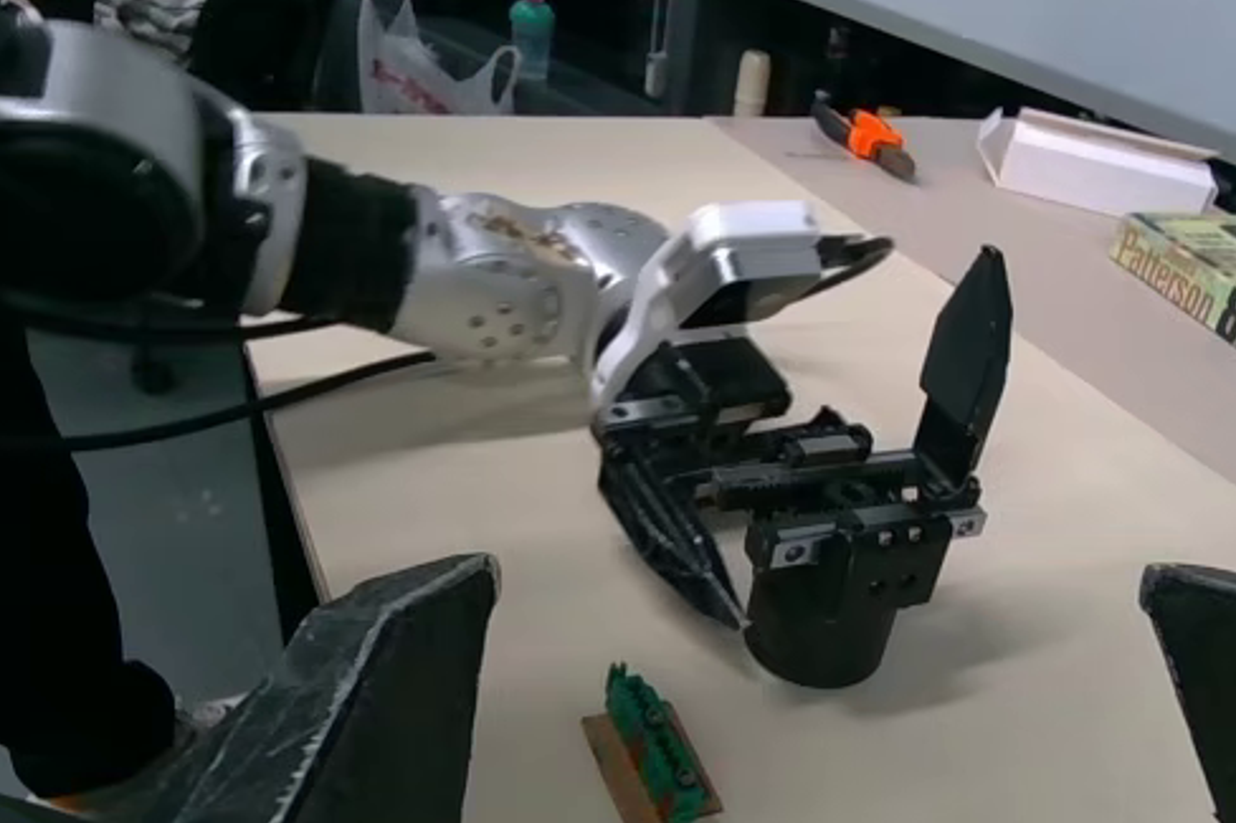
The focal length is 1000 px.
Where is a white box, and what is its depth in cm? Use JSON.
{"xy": [1067, 160], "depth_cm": 78.8}
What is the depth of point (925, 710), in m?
0.302
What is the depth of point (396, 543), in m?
0.324
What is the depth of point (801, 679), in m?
0.300
